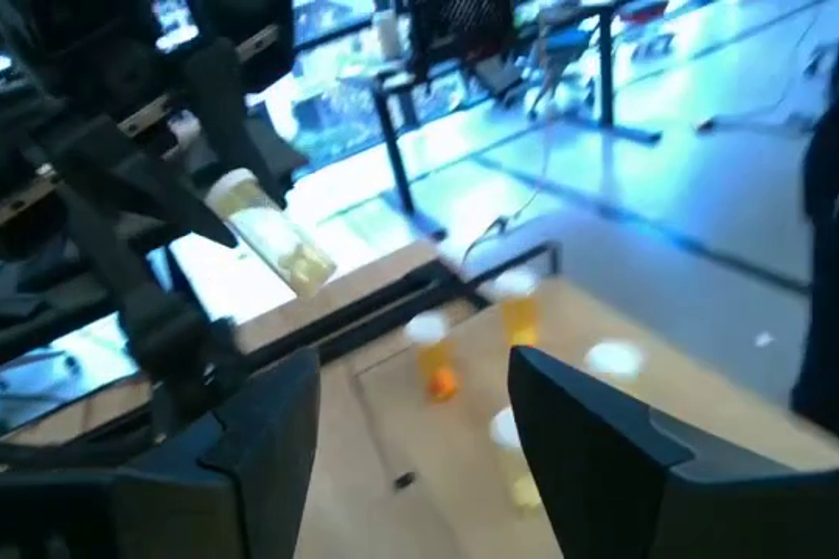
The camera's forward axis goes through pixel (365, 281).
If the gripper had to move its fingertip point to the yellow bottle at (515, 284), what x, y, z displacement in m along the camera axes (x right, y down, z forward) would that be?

(0.086, -0.015, 0.238)

